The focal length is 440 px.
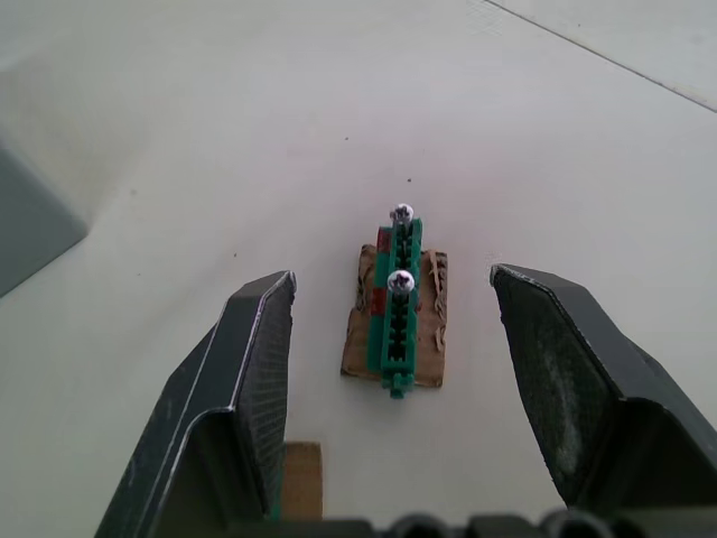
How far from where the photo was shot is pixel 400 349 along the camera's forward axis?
0.118 m

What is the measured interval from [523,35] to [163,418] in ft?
0.735

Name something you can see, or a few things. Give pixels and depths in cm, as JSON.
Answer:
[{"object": "green screw holder", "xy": [394, 306], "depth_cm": 12.2}]

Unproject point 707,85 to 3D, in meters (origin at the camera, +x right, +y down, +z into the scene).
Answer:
(0.150, -0.077, 0.185)

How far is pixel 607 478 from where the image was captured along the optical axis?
63 millimetres

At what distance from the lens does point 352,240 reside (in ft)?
0.504

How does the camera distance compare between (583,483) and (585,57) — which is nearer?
(583,483)

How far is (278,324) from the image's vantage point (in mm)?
84

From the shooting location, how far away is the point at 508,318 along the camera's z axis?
0.319 feet

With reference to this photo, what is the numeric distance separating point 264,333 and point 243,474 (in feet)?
0.072

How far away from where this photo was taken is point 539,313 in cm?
7.8

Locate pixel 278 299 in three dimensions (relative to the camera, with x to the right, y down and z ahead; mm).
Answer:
(-16, 7, 86)

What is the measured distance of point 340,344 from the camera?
0.135 meters

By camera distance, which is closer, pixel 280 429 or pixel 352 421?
pixel 280 429

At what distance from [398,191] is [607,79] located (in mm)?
114

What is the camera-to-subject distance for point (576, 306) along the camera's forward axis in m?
0.072

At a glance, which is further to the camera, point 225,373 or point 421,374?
point 421,374
